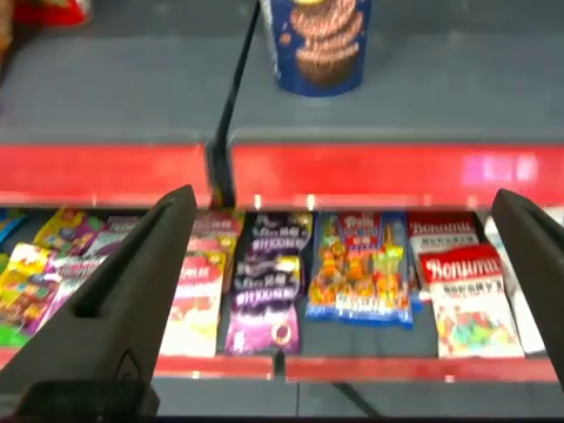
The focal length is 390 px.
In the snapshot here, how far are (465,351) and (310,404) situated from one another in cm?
44.7

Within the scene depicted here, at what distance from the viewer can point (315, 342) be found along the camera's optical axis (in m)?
0.562

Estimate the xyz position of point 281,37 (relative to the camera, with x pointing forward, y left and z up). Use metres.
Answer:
(0.245, -0.001, 0.110)

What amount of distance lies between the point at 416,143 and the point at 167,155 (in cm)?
15.6

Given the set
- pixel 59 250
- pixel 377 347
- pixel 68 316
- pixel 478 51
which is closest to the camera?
pixel 68 316

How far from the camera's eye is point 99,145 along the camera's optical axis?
10.11 inches

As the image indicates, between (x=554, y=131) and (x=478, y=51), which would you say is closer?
(x=554, y=131)

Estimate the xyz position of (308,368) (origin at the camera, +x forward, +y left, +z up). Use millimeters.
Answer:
(557, -41, -230)

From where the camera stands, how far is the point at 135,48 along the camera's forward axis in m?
0.340

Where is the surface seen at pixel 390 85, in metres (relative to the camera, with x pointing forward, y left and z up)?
(0.273, -0.080, 0.091)

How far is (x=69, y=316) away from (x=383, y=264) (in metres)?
0.562

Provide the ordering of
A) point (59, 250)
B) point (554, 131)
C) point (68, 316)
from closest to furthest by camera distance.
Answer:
point (68, 316) → point (554, 131) → point (59, 250)

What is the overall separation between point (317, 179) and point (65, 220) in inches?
26.61

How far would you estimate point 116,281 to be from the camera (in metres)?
0.092

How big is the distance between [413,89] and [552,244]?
19.8 centimetres

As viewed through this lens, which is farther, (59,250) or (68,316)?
(59,250)

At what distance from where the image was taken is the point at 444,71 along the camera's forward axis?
280 mm

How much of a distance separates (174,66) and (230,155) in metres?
0.116

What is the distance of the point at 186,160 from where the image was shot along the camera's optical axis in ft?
0.825

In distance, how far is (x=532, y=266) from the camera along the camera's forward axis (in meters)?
0.099

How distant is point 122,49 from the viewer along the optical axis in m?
0.340

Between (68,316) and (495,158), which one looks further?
(495,158)

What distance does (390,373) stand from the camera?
55.5 cm
